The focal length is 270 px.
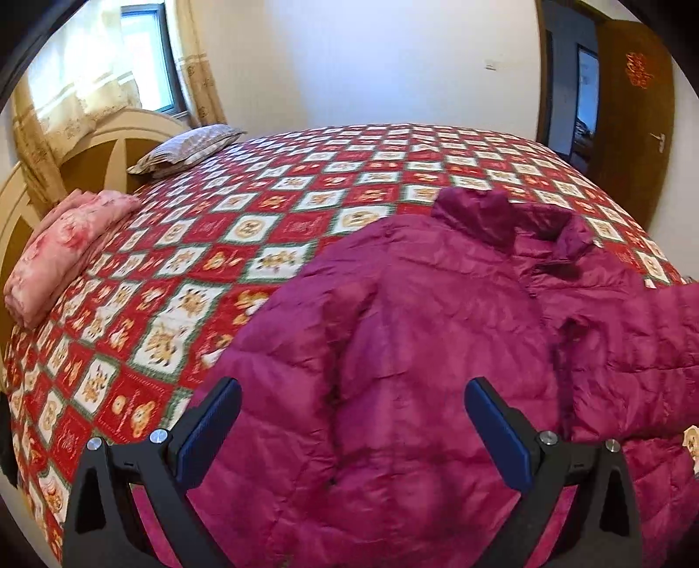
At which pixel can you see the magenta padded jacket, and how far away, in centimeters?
[415,340], 17.6 centimeters

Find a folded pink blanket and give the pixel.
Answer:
(65,248)

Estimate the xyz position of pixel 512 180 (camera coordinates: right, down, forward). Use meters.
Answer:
(0.367, -0.276, 0.491)

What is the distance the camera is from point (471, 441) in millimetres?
133

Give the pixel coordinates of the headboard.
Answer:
(100, 140)

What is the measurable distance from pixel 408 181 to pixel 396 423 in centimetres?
46.3

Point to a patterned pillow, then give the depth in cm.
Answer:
(187, 149), 91.7 cm

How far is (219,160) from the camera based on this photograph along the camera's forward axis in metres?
0.93

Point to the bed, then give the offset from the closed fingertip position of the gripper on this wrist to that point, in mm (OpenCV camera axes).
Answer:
[349, 166], offset (-5, -353, 453)

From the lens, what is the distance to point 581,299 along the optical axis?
20.6 cm

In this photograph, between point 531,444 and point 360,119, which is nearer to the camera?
point 531,444

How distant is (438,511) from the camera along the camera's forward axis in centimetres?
10.4

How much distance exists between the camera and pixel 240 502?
0.429 feet

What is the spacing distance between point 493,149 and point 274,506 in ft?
3.23

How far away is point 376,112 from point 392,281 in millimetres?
2009

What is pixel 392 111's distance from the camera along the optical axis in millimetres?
1633

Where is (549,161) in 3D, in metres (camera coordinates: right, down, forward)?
(0.639, -0.451, 0.606)

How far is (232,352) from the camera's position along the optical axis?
0.684 ft

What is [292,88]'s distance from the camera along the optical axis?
155.1cm

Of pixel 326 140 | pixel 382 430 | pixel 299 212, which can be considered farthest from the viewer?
pixel 326 140

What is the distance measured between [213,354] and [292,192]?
38.5 cm

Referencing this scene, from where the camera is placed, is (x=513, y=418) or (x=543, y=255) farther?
(x=543, y=255)
